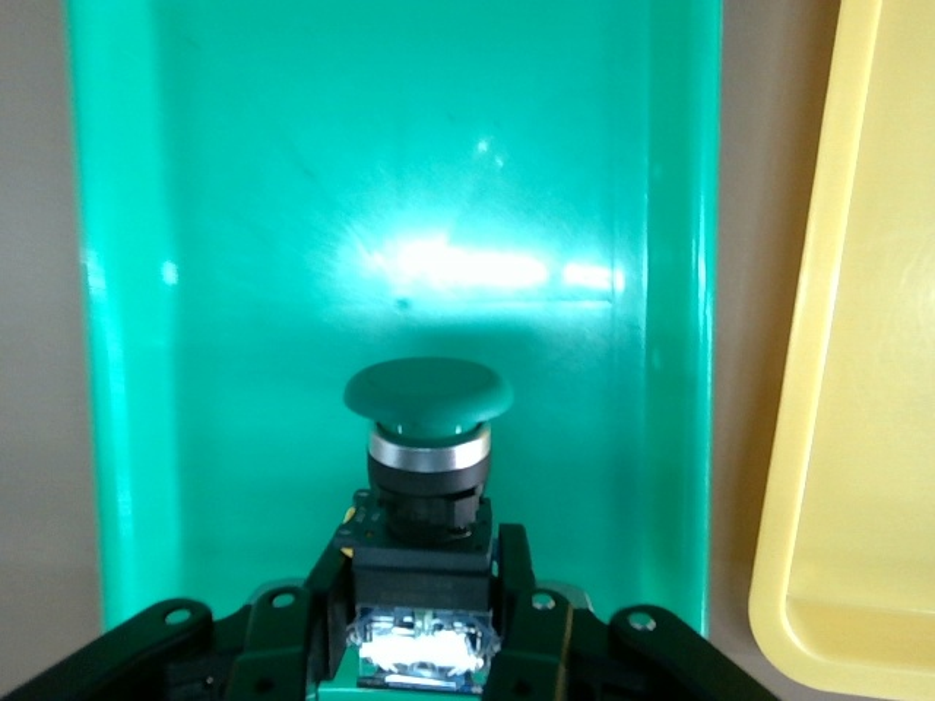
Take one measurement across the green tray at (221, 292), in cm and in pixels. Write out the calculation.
True size: about 25.2 cm
Edges: (88, 315), (712, 315)
Apparent size = 712 - 88 = 624 px
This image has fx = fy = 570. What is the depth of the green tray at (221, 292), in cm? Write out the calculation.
Distance from the camera = focal length * true size / apparent size = 570 * 25.2 / 624 = 23.0 cm
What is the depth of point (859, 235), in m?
0.24
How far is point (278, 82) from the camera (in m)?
0.24
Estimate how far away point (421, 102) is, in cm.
24.0
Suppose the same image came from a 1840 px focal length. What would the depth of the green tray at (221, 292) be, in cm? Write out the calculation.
Distance from the camera = focal length * true size / apparent size = 1840 * 25.2 / 624 = 74.3 cm
